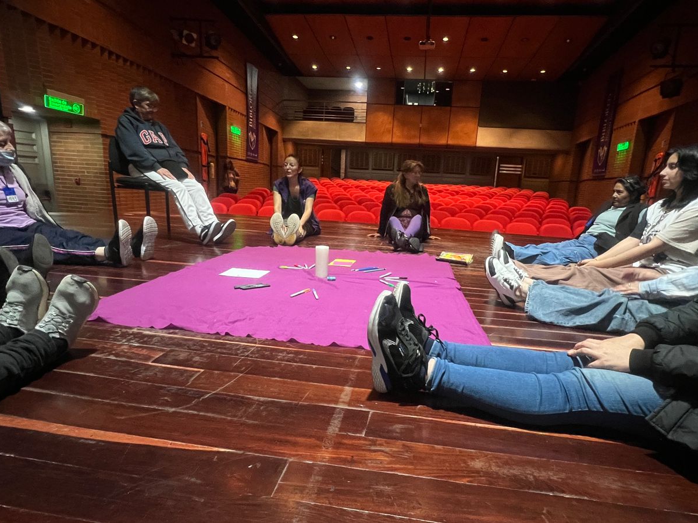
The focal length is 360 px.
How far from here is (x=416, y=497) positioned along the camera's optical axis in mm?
856

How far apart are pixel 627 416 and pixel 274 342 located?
4.43 feet

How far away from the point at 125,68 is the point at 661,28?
948 cm

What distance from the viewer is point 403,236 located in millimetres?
3624

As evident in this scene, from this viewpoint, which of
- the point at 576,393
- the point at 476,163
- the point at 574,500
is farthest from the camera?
the point at 476,163

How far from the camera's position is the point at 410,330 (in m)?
1.26

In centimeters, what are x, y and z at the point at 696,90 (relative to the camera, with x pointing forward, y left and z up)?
(566, -598, 293)

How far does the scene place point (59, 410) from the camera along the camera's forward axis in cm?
118

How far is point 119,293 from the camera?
222cm

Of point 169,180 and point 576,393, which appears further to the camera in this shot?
point 169,180

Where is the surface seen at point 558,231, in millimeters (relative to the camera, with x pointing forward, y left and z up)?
(4990, -3081, 439)

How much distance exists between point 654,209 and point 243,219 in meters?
4.88

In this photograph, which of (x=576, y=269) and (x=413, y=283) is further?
(x=413, y=283)

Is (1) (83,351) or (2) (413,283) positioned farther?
(2) (413,283)

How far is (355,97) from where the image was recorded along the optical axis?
1335cm

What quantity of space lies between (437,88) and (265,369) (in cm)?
1359

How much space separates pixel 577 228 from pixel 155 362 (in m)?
6.12

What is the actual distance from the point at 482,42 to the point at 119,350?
10.6m

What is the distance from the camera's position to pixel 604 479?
899mm

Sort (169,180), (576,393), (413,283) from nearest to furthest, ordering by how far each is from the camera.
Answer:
(576,393), (413,283), (169,180)

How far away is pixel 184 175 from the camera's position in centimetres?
370

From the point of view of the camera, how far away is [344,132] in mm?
13211

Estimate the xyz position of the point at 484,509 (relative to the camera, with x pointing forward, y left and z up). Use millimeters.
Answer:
(822, -323, -585)
